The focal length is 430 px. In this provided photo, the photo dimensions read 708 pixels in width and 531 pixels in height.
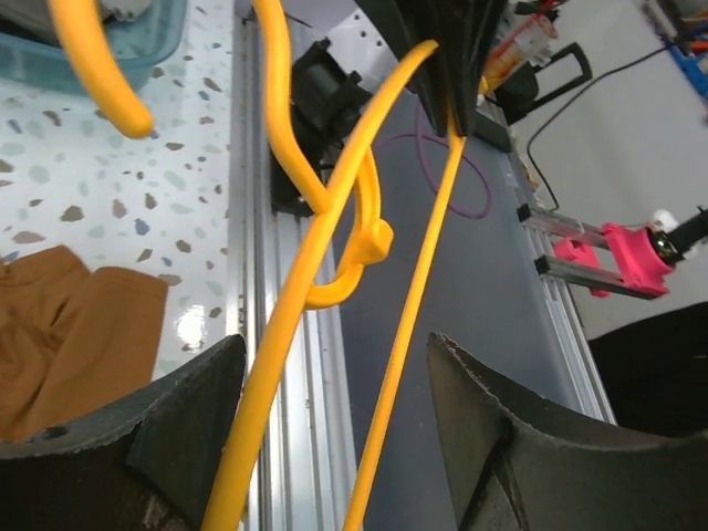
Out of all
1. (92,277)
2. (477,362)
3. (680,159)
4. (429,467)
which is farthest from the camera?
(680,159)

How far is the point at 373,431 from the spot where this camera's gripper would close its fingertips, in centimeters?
5.2

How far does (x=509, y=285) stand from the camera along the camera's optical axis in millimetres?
700

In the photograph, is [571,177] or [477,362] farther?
[571,177]

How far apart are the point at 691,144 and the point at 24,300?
2.481 metres

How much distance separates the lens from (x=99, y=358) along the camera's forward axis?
0.335 m

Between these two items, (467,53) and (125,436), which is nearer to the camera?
(125,436)

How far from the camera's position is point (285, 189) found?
518 mm

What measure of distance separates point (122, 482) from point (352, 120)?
0.445 metres

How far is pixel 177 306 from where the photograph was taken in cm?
40.0

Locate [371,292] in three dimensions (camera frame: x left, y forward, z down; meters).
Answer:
(-0.012, 0.532, 0.029)

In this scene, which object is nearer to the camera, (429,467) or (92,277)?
(92,277)

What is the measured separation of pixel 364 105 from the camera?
0.474 metres

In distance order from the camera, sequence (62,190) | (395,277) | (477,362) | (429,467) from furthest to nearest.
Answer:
1. (395,277)
2. (429,467)
3. (62,190)
4. (477,362)

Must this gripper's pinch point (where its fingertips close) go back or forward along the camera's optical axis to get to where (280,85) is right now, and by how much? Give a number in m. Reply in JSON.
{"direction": "back", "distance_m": 0.035}

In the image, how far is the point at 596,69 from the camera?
2339 mm

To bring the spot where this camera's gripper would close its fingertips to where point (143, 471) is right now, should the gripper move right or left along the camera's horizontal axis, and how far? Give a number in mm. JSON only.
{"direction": "left", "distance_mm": 30}

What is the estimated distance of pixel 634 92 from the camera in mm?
2164

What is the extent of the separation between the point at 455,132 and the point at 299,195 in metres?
0.302

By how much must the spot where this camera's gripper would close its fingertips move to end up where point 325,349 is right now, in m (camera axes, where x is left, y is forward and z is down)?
(0.030, 0.315, 0.061)

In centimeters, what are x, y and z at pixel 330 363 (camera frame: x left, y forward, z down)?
(3.3, 45.8, 10.0)

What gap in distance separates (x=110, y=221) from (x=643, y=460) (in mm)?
449

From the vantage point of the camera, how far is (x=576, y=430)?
0.224ft

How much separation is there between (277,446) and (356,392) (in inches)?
4.07

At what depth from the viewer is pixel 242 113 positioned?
21.99 inches

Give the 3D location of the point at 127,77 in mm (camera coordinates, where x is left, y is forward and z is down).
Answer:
(226, 413, -185)

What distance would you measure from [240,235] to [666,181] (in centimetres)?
222.6
